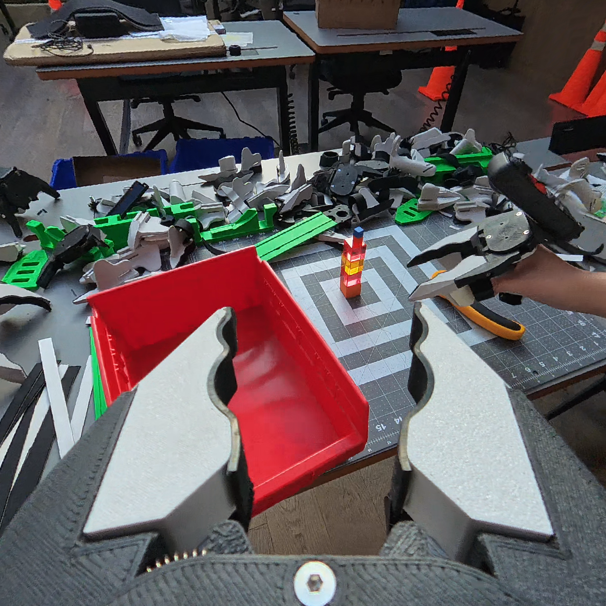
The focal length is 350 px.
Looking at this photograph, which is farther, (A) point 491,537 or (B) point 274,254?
(B) point 274,254

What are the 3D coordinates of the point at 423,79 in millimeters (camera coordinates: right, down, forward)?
(1323, -2343, 3975)

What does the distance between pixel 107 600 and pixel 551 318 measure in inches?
25.04

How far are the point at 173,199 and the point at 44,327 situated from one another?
13.06 inches

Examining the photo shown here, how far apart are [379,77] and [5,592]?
2.85 meters

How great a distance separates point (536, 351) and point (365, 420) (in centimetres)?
31.6

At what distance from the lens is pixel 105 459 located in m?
0.07

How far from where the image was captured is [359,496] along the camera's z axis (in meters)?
1.07

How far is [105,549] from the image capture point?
0.06 m

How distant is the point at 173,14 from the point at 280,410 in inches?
115.17

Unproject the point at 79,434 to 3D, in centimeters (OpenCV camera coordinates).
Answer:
(-26.1, 15.8, 42.1)

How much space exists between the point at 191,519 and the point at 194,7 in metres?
4.25

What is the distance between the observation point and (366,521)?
101.4 cm

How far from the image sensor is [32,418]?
437mm

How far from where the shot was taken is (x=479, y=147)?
0.87 metres

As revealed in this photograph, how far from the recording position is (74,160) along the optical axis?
6.231 feet

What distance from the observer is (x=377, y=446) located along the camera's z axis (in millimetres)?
394

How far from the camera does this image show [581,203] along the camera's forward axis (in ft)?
2.79

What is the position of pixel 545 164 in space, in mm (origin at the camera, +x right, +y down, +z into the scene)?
(685, -380, 991)
